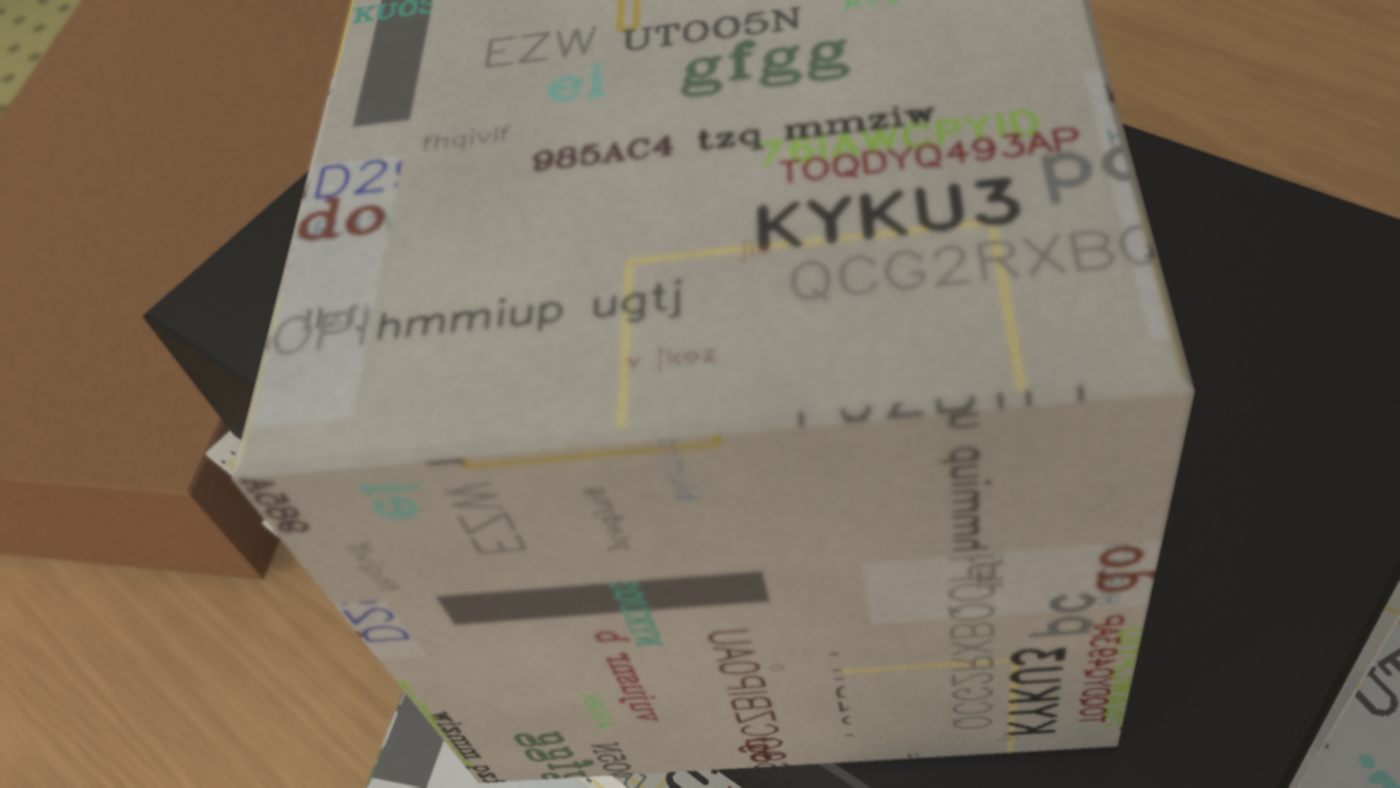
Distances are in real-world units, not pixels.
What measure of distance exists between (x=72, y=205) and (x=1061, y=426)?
0.331 metres

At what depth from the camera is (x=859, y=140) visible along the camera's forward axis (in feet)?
0.381

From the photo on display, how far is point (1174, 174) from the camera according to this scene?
198 mm

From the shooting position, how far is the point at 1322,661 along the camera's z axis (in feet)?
0.498

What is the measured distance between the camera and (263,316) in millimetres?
212

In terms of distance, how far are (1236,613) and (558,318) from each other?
93mm

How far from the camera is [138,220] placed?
1.160ft

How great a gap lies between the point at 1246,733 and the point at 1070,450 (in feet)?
0.213

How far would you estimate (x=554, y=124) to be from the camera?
124 mm

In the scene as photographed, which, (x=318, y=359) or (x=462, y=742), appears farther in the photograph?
(x=462, y=742)

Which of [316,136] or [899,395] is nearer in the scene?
[899,395]

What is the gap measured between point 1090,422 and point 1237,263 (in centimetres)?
10.1

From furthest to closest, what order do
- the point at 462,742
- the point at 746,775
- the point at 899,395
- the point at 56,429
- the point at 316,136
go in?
the point at 316,136
the point at 56,429
the point at 746,775
the point at 462,742
the point at 899,395

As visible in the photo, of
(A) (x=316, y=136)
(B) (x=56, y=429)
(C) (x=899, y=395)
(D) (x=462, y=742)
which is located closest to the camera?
(C) (x=899, y=395)

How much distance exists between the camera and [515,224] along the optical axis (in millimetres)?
117

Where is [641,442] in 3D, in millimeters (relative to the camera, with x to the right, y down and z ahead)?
(-4, 4, 102)

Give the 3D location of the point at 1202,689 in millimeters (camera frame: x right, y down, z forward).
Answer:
(57, 33, 152)

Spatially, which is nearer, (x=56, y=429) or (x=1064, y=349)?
(x=1064, y=349)

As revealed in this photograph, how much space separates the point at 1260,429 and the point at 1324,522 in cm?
1.5

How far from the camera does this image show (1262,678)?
0.152 metres

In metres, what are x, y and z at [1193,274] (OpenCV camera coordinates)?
(0.069, -0.017, 0.187)

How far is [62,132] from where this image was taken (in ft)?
1.253

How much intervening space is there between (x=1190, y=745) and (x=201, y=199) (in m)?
0.291
